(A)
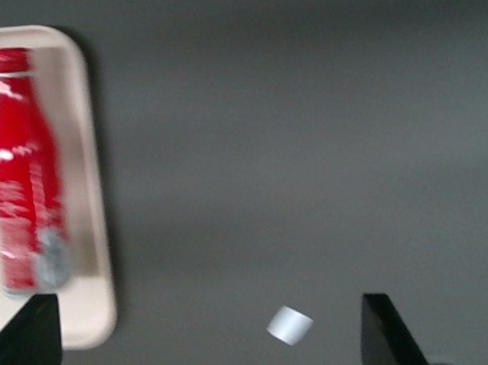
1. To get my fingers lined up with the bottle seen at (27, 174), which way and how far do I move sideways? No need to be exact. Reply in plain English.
14 cm to the left to line up with the bottle seen at (27, 174).
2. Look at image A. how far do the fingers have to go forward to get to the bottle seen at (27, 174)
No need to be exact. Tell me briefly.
Roughly 21 cm ahead of the tips.
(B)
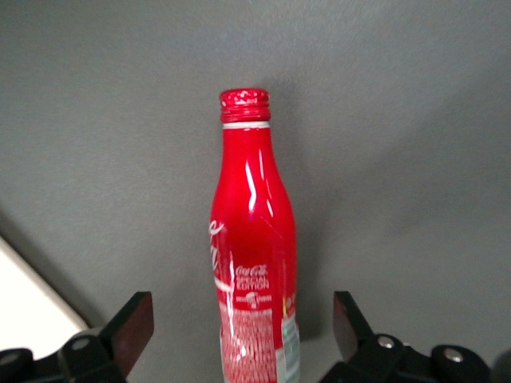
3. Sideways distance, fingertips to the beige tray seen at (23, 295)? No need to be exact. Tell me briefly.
Approximately 15 cm to the left.
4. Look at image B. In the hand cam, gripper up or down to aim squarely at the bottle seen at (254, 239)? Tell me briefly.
Up from the camera's view.
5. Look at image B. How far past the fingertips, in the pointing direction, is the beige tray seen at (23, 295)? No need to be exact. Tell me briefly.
5 cm or so.
